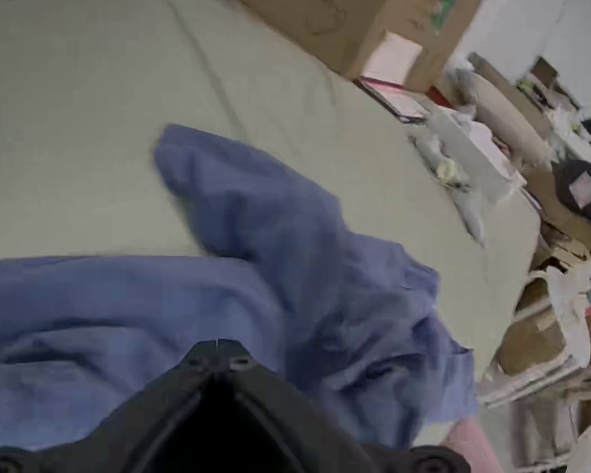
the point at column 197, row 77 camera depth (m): 0.424
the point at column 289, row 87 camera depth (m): 0.529
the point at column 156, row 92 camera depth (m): 0.362
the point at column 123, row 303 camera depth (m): 0.190
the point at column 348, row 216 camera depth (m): 0.378
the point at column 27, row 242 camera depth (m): 0.186
